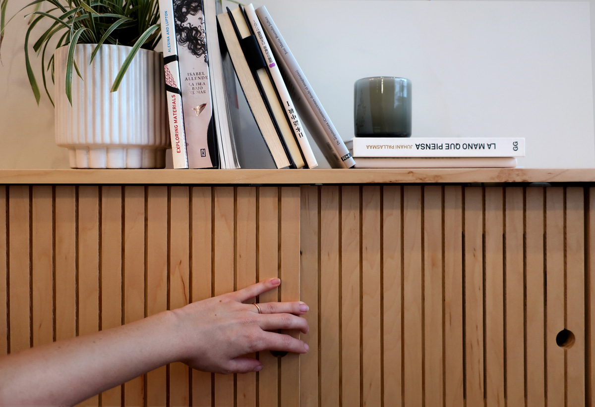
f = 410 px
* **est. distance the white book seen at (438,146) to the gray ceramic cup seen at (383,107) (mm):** 96
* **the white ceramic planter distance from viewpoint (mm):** 499
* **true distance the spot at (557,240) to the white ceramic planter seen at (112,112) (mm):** 559
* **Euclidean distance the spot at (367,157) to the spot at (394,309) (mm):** 186
